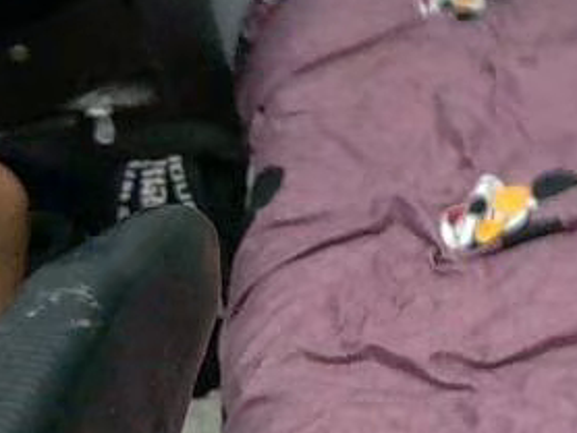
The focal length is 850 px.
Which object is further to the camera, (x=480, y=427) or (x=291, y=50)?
(x=291, y=50)

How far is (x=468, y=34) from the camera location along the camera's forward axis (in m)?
1.016

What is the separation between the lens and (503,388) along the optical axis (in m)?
0.562

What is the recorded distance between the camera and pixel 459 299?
2.132 feet

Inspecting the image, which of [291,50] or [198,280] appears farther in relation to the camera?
[291,50]

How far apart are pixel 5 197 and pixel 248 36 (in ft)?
1.695

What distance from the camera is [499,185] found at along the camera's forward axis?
0.752 m

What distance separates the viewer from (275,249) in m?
0.779

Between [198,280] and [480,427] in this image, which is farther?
[480,427]

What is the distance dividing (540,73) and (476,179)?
198mm

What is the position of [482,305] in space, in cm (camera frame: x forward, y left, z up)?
(63.7, -14.8, -6.8)

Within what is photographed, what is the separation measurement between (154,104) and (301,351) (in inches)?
22.98

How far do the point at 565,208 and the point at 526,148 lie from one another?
0.117 m

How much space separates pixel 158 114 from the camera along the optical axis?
1.150 m

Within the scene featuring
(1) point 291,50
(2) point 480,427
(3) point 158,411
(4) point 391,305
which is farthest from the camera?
(1) point 291,50

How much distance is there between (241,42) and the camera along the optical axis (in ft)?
4.438

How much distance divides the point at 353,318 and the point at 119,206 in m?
0.551

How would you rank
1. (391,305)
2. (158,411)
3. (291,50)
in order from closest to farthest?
1. (158,411)
2. (391,305)
3. (291,50)

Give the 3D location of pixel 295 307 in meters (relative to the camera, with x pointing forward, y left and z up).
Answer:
(0.697, -0.007, -0.073)

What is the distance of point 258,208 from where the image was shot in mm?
853

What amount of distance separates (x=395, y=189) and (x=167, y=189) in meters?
0.403

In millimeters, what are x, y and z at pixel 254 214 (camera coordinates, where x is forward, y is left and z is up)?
(849, 32, 3)

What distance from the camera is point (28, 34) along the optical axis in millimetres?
1076
